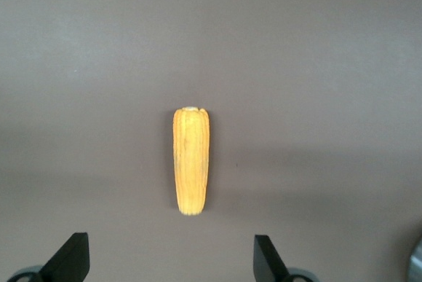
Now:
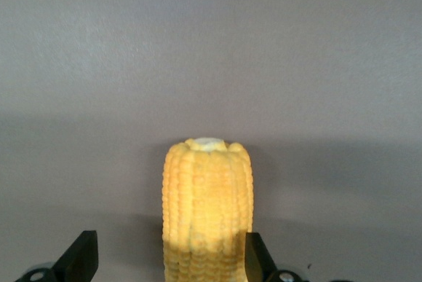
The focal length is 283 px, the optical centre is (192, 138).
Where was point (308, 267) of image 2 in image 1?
[236, 165]
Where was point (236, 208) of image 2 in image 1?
[201, 132]
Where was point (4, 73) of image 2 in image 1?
[98, 80]
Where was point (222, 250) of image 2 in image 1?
[196, 148]
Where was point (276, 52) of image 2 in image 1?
[219, 70]
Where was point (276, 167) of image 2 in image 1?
[221, 120]
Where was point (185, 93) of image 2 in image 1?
[181, 88]
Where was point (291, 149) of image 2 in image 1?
[227, 112]
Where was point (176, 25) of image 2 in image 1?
[177, 59]
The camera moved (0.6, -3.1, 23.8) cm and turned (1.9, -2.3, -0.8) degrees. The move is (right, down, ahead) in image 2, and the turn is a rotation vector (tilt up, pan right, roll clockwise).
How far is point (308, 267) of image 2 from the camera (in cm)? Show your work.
In image 1: (236, 165)
Lens distortion: small
With the camera's turn undone = (236, 165) rotated by (-1.9, 2.3, 0.8) degrees = (247, 175)
Parallax in y = 175 - 267 = -92 px
Pixels from centre = 175 - 138 = 37 px
Depth = (focal length * move down - pixels from centre * move ahead) / parallax = (283 * (-3.1) - 37 * 23.8) / (-92) = (-877.3 - 880.6) / (-92) = -1757.9 / (-92) = 19.1 cm
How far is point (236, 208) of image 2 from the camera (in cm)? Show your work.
In image 1: (201, 132)
Lens distortion: small
With the camera's turn undone = (201, 132) rotated by (-1.9, 2.3, 0.8) degrees = (212, 142)
Parallax in y = 142 - 208 = -66 px
Pixels from centre = 142 - 138 = 4 px
Depth = (focal length * move down - pixels from centre * move ahead) / parallax = (283 * (-3.1) - 4 * 23.8) / (-66) = (-877.3 - 95.2) / (-66) = -972.5 / (-66) = 14.7 cm
